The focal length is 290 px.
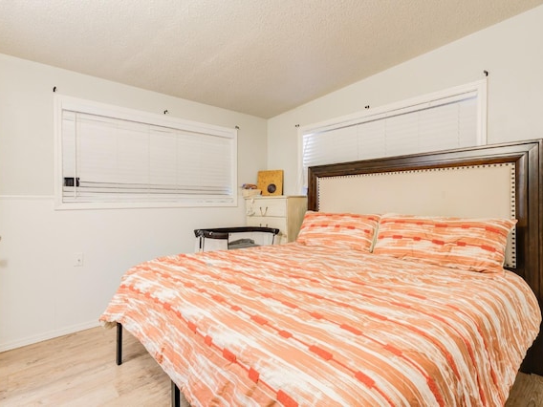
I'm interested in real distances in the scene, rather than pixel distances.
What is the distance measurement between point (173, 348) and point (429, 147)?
2450 mm

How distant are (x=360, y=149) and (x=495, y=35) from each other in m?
1.29

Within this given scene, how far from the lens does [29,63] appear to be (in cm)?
238

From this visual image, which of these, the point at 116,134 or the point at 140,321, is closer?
the point at 140,321

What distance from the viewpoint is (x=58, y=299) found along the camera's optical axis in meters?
2.51

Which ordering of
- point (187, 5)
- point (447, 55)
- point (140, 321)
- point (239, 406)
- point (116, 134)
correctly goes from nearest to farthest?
point (239, 406) < point (140, 321) < point (187, 5) < point (447, 55) < point (116, 134)

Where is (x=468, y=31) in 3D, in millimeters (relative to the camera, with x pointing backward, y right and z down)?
(-2128, 1419, -1242)

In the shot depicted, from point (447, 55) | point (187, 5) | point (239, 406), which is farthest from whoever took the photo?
point (447, 55)

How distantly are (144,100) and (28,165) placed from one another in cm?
122

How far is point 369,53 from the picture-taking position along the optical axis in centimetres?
239

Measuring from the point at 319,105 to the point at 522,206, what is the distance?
213 cm

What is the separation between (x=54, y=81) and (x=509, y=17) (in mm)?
3538

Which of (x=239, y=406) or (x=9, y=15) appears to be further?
(x=9, y=15)

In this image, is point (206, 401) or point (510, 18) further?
point (510, 18)

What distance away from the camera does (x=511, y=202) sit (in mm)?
1980

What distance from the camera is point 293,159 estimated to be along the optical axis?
3712 mm

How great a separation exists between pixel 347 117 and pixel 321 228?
1.23 m

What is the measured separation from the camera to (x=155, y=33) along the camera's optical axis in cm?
206

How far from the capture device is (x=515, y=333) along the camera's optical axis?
138 cm

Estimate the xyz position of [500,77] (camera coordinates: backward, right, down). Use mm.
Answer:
(-2083, 1608, -884)

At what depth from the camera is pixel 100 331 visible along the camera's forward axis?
8.48 feet

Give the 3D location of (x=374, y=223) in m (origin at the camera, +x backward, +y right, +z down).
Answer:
(-2.50, 0.87, 0.17)

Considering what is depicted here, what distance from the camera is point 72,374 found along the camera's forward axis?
74.2 inches
